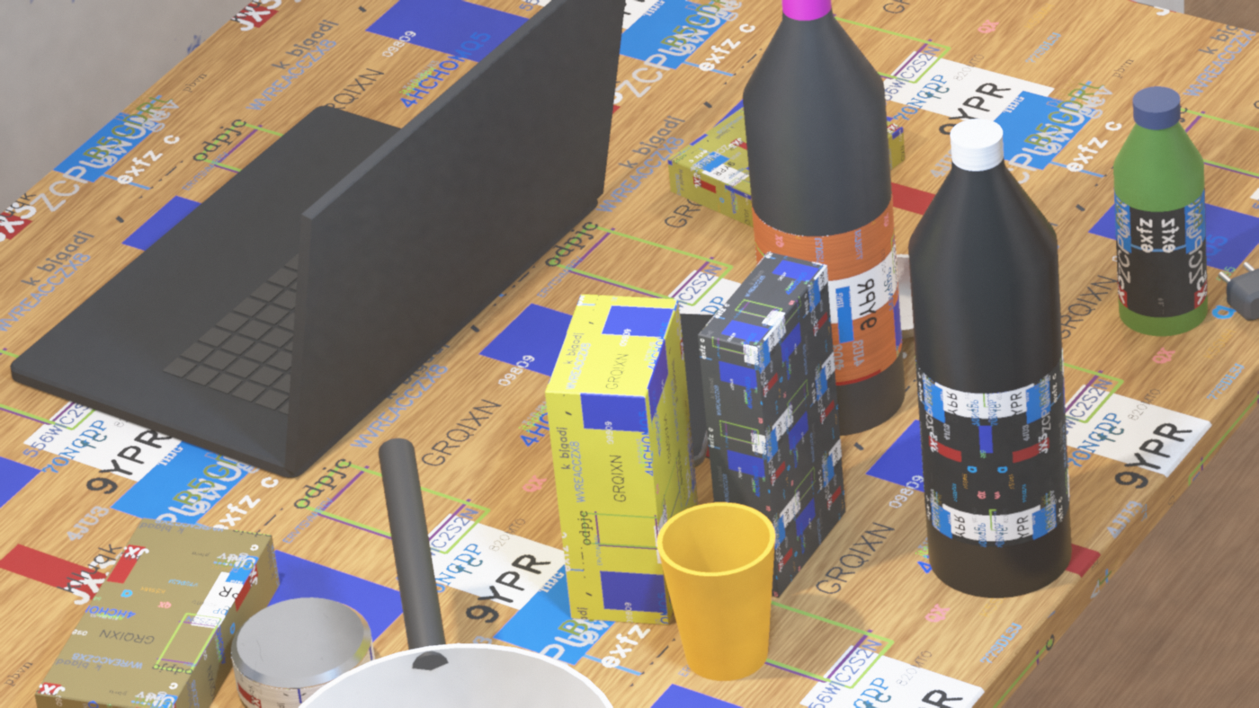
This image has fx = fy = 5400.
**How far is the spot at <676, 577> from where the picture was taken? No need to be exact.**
Approx. 319 cm.

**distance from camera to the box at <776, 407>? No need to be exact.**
Approx. 323 cm.

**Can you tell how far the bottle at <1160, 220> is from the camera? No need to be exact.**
Approx. 343 cm.

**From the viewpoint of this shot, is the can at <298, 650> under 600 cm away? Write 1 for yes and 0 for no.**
1

